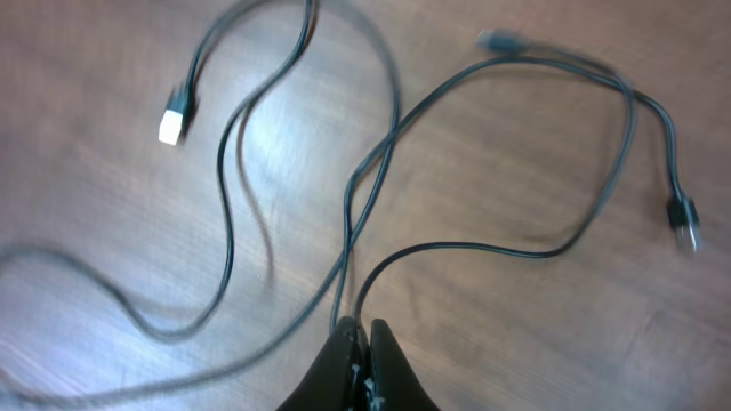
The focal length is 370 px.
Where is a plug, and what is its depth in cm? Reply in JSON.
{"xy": [681, 206], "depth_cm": 21.9}
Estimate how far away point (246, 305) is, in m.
0.232
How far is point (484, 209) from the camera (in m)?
0.226
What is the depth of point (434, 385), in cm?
22.3
